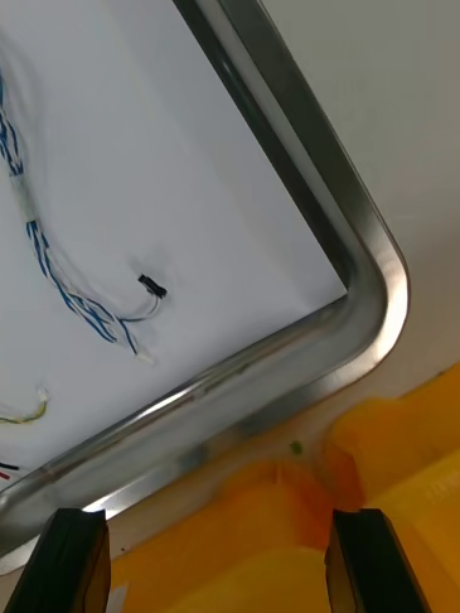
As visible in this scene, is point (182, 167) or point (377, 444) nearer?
point (182, 167)

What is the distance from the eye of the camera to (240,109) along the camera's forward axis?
19.3cm

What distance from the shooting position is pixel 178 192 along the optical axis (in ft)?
0.67

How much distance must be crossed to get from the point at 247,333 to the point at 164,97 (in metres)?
0.11

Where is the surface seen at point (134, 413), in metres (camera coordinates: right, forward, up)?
(-0.046, 0.239, -0.051)

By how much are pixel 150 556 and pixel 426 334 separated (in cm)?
17.1

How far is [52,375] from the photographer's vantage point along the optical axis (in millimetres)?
231

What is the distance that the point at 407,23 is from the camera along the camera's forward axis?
0.19 m

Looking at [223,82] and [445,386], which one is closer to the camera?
[223,82]

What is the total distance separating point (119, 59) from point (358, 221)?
0.11 m

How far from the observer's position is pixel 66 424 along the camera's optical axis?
0.24m

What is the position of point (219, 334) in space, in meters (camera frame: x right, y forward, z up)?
(-0.005, 0.226, -0.013)

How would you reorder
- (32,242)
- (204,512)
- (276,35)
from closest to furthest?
(276,35) < (32,242) < (204,512)

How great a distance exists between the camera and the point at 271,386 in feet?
0.70

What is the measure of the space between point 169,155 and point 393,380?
14.7 cm

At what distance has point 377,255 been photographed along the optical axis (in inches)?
7.36

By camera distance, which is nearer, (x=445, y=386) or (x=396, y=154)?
(x=396, y=154)

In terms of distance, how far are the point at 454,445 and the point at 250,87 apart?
0.503 ft

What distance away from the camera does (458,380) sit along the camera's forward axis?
227 millimetres

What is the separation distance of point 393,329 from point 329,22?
0.401 ft

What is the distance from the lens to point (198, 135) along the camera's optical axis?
196 millimetres

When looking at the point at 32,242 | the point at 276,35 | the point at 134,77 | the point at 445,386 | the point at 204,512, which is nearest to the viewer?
the point at 276,35

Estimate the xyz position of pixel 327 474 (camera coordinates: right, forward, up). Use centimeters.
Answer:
(4.9, 25.6, -8.5)
